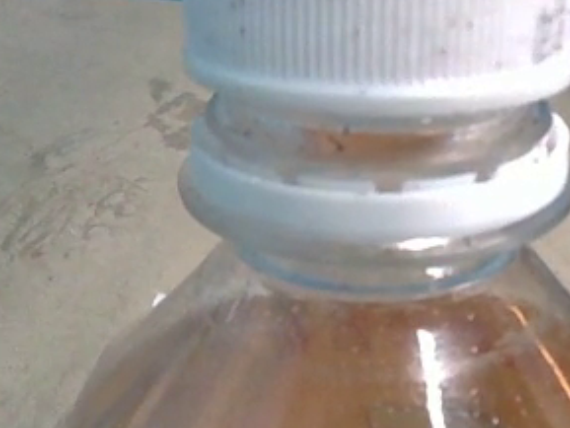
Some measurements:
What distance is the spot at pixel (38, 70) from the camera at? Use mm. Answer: 499
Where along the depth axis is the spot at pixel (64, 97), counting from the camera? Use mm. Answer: 466
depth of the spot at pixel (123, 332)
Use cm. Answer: 29.4
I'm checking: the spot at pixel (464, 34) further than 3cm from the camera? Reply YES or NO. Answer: YES
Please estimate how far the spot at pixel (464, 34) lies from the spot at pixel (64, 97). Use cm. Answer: 44.6
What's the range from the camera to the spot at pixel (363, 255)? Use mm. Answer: 55
